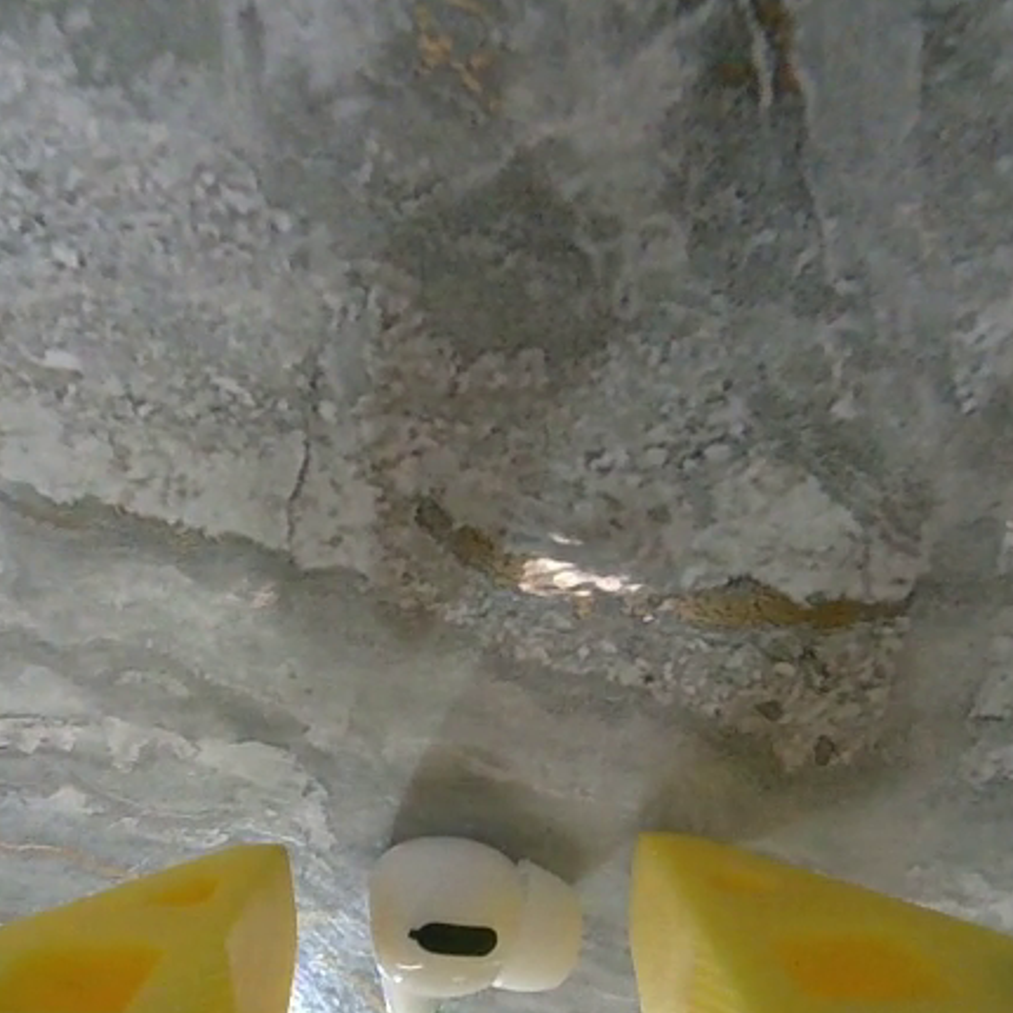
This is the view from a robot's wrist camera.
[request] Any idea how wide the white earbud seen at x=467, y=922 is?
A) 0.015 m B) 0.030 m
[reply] A) 0.015 m
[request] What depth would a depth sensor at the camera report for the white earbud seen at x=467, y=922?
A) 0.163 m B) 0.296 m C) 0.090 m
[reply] C) 0.090 m
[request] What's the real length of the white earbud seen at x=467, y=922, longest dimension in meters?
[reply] 0.021 m
